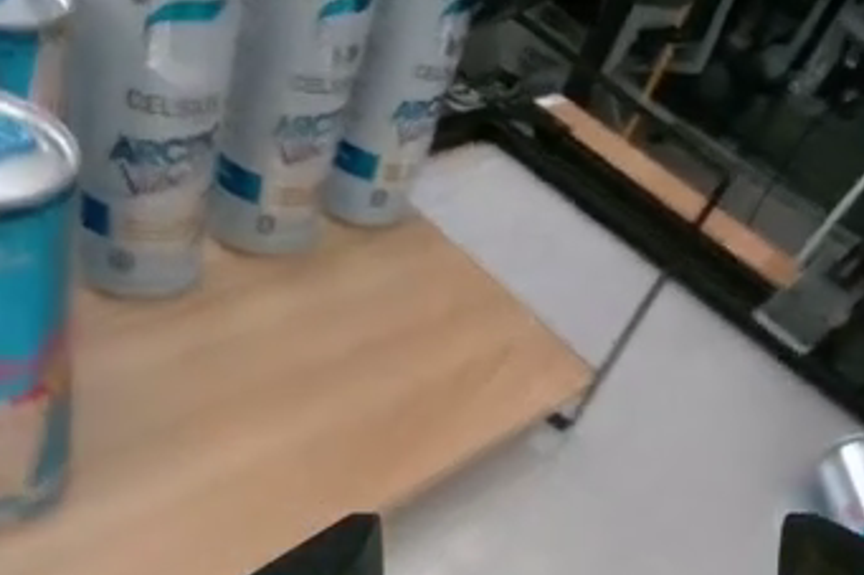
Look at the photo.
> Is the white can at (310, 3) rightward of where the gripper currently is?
No
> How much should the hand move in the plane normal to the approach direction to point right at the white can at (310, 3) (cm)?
Left: 8.7 centimeters and up: 9.5 centimeters
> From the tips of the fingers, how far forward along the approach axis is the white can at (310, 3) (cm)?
26.4 centimeters
